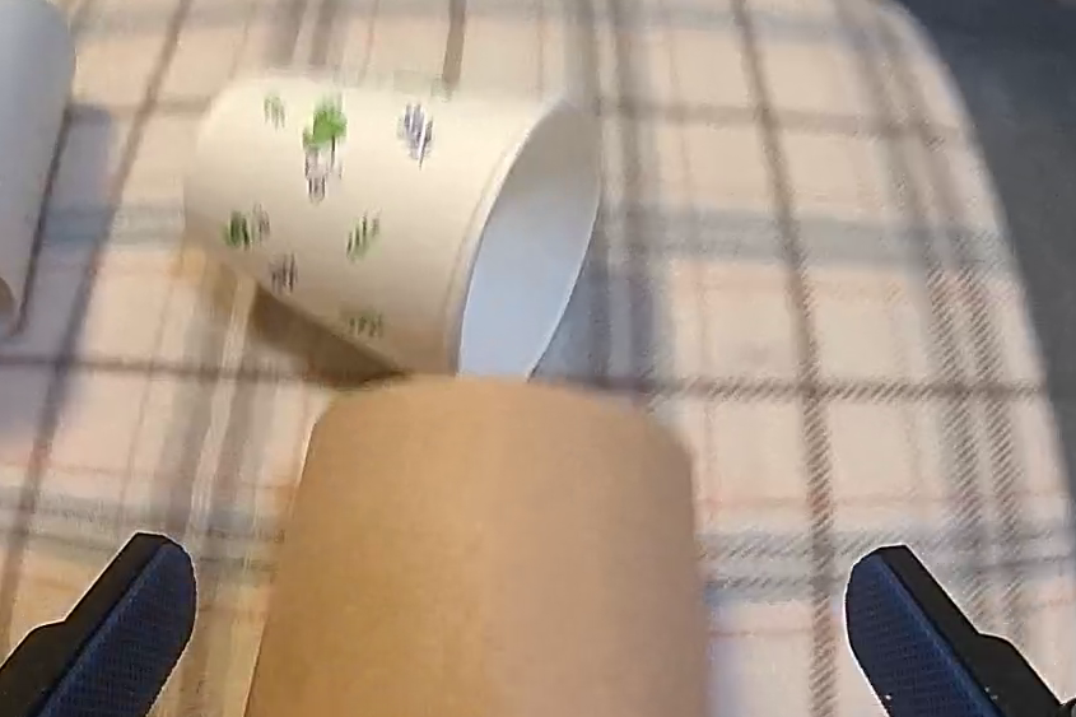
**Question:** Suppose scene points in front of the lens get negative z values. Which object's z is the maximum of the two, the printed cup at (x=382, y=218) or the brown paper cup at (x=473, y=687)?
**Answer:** the brown paper cup

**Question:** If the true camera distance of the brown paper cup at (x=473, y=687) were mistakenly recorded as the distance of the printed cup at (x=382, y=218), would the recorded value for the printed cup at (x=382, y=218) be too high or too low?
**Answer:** too low

